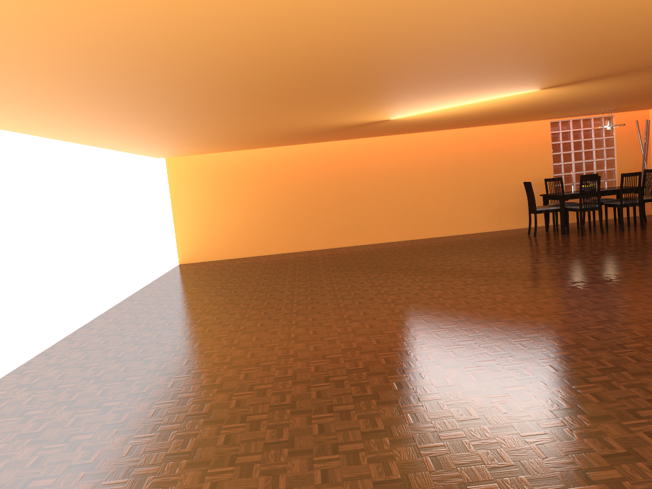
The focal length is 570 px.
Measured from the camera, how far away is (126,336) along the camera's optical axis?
4.71m

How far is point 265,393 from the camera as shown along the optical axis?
3067 mm

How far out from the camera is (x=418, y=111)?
5910mm

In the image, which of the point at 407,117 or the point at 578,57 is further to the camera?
the point at 407,117

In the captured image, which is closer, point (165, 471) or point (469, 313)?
point (165, 471)

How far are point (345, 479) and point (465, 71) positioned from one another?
8.90 feet

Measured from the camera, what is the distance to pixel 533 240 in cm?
792

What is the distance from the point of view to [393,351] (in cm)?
358

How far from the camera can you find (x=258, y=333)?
436 cm

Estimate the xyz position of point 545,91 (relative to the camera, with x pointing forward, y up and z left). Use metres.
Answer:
(5.30, 1.41, -2.03)

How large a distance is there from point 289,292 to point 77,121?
265 centimetres

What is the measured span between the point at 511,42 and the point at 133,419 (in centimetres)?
275

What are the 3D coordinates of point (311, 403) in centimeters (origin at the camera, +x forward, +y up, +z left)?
(286, -80, 7)

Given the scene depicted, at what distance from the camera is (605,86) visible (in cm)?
538

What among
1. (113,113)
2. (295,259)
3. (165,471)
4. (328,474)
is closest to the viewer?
(328,474)

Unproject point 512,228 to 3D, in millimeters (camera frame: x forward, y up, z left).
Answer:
(9571, 264, -3119)

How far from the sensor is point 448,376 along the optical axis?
9.99 feet

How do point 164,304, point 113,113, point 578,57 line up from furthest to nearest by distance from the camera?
point 164,304 → point 113,113 → point 578,57

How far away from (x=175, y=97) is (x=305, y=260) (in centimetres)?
491

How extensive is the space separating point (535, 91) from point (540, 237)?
348 cm

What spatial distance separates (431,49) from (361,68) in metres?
0.46

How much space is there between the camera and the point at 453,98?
5084 mm

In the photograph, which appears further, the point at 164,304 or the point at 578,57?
the point at 164,304
